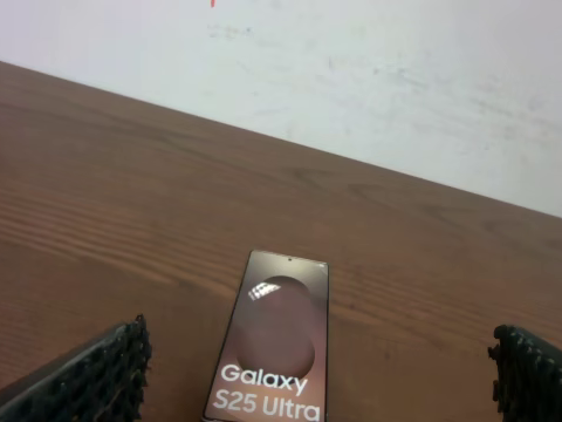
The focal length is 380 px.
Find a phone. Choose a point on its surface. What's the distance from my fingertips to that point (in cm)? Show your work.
Where the fingertips would meet: pixel (328, 346), depth ≈ 9.5 cm
Phone: pixel (267, 388), depth ≈ 24.6 cm
Forward = object depth − fingertip depth = 24.6 − 9.5 = 15.1 cm
Right of the fingertips ≈ -4.1 cm
Down from the fingertips ≈ 8.1 cm
Distance = √(forward² + right² + down²) = √(15.1² + (-4.1)² + 8.1²) = 17.6 cm
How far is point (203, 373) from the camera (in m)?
0.253
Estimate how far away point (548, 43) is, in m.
0.524
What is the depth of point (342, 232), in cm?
43.8
